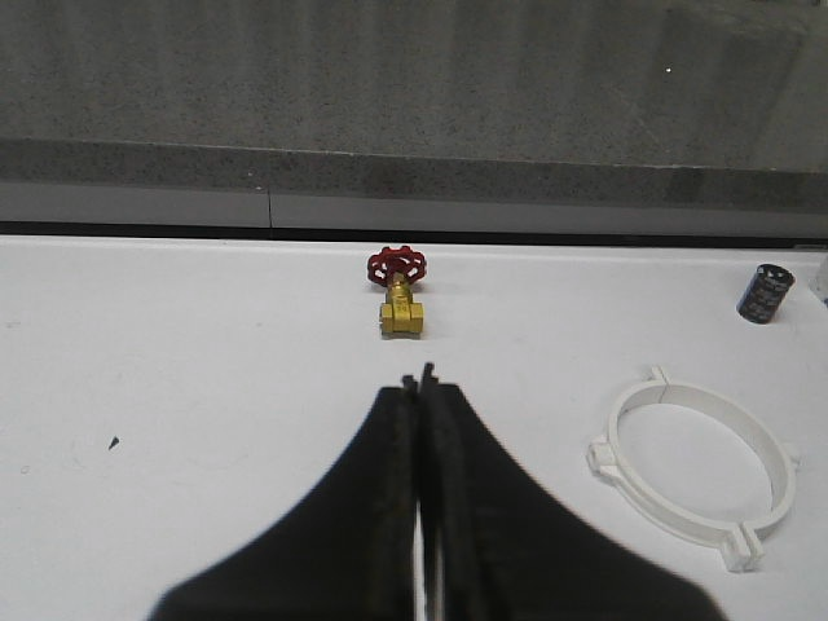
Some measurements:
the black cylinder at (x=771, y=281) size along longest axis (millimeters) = 54
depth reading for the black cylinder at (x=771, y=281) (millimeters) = 550
